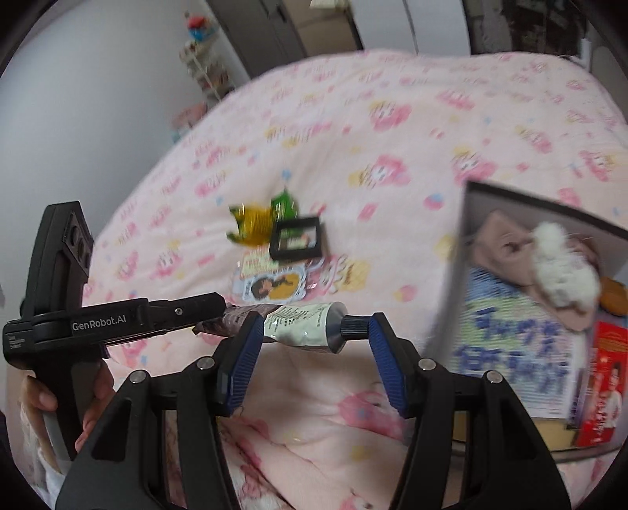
Seen from the camera, which is farther off, the black box near (463, 251) or the spot at (478, 338)?
black box near (463, 251)

quick q: the spot at (236, 342) farther from cam than the spot at (338, 251)? Answer yes or no.
No.

Is it the tube near (304, 328) or the spot at (201, 132) that's closer to the camera?
tube near (304, 328)

distance camera the spot at (515, 257)
(in cm) Digits only.
17.2

